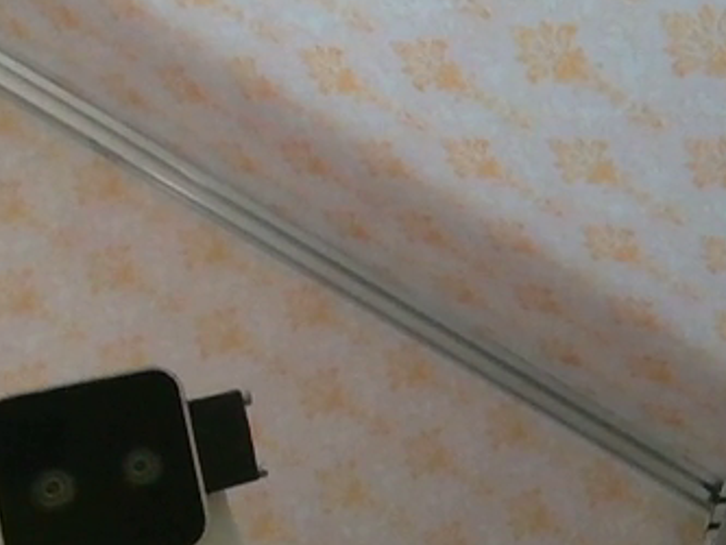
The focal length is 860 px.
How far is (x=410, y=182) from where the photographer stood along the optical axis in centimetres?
70.3

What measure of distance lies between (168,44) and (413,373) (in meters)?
0.40

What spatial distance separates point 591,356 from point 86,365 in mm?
483

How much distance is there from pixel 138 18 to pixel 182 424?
581 mm

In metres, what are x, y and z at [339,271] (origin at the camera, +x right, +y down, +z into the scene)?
(-0.024, -0.001, 0.884)

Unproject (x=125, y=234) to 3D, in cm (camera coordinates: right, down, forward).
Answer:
(-23.8, -3.8, 87.2)

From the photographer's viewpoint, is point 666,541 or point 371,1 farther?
point 666,541

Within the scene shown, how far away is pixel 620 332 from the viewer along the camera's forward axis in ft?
2.42

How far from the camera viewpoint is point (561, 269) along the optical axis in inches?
27.46

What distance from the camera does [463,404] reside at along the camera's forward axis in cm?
88.5

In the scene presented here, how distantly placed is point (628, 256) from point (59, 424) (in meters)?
0.53

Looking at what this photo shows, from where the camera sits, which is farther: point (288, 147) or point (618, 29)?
point (288, 147)

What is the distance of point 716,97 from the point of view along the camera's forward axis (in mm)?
461

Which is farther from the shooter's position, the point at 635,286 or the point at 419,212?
the point at 419,212

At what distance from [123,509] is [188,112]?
654mm

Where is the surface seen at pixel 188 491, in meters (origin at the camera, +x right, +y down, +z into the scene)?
(-0.038, 0.048, 0.187)

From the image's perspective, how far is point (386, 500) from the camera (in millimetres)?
840

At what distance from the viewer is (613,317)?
0.72m

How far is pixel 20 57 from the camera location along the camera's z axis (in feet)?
2.86

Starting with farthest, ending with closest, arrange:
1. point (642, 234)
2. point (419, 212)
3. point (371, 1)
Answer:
point (419, 212) → point (642, 234) → point (371, 1)

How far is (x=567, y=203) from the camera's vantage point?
61.5cm

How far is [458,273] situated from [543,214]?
6.65 inches

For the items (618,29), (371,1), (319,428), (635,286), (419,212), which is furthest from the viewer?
(319,428)
